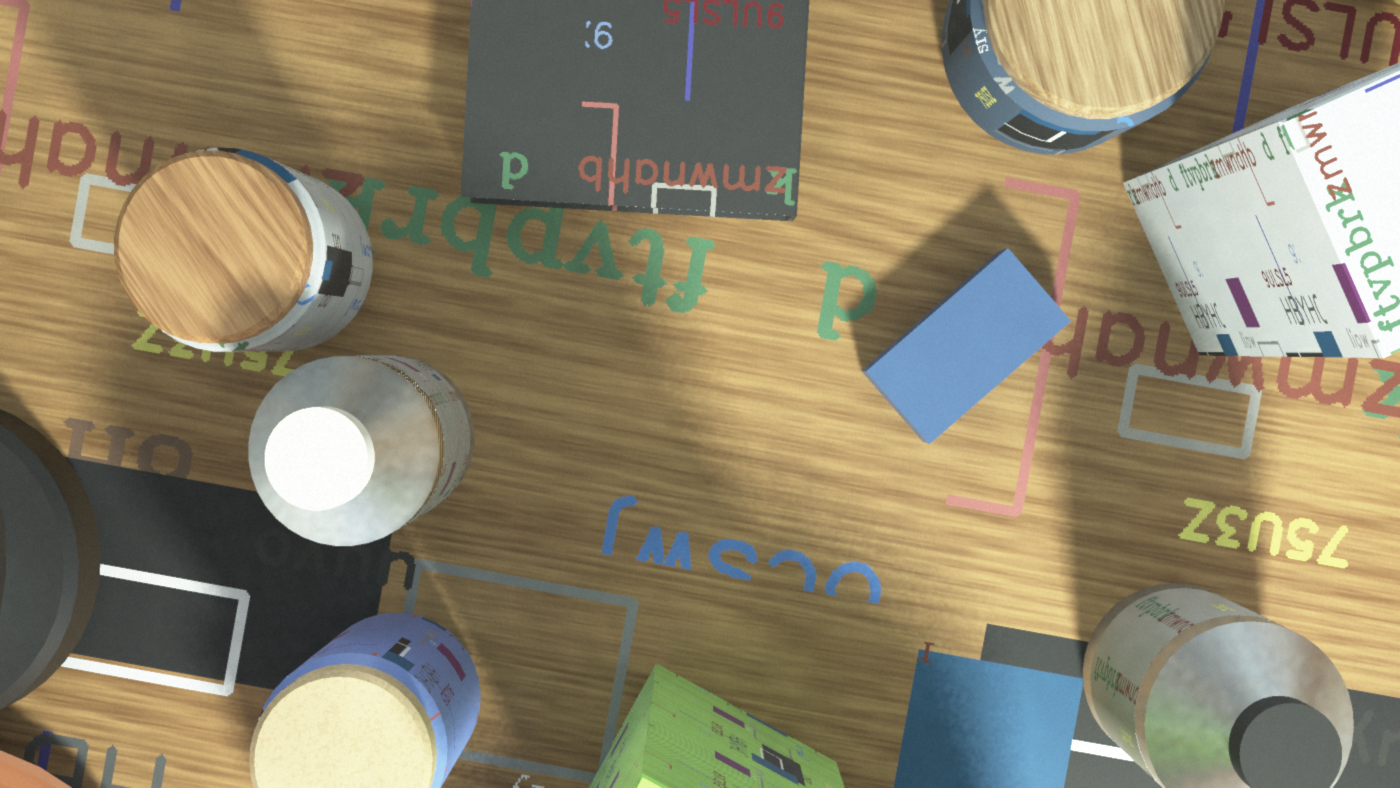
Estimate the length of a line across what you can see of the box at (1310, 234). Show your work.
Physical size ≈ 7.1 cm
Opposite edges: (1260, 121), (1365, 357)
Apparent size = √((1365 − 1260)² + (357 − 121)²) = 258 px
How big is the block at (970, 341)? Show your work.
Physical size ≈ 6.7 cm
Opposite edges: (894, 407), (1038, 283)
Apparent size = √((1038 − 894)² + (407 − 283)²) = 190 px
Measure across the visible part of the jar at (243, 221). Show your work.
Physical size ≈ 6.4 cm
Opposite edges: (243, 150), (243, 351)
Apparent size = 351 − 150 = 201 px
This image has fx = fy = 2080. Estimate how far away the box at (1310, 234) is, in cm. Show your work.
Distance from the camera = focal length × physical size / apparent size = 2080 × 7.1 / 258 = 57.2 cm
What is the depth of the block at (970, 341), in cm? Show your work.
Distance from the camera = focal length × physical size / apparent size = 2080 × 6.7 / 190 = 73.3 cm
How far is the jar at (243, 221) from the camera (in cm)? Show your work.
Distance from the camera = focal length × physical size / apparent size = 2080 × 6.4 / 201 = 66.2 cm
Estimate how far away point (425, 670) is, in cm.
67.4
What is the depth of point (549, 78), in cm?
72.3
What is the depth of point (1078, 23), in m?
0.650
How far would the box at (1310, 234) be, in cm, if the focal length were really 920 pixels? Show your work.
Distance from the camera = focal length × physical size / apparent size = 920 × 7.1 / 258 = 25.3 cm
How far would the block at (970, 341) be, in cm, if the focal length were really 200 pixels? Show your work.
Distance from the camera = focal length × physical size / apparent size = 200 × 6.7 / 190 = 7.1 cm
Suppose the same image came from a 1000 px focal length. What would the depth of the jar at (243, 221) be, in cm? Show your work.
Distance from the camera = focal length × physical size / apparent size = 1000 × 6.4 / 201 = 31.8 cm
